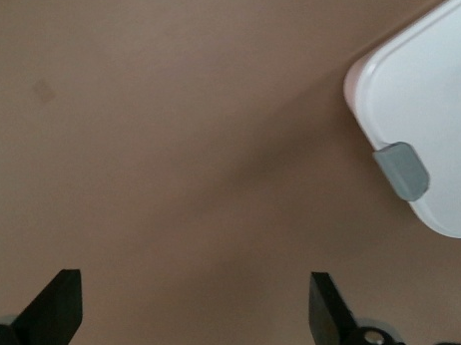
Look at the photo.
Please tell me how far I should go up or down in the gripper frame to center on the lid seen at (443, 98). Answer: 3.1 in up
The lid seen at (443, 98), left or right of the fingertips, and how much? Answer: 9.1 in right
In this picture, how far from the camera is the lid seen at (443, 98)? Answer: 15.1 in
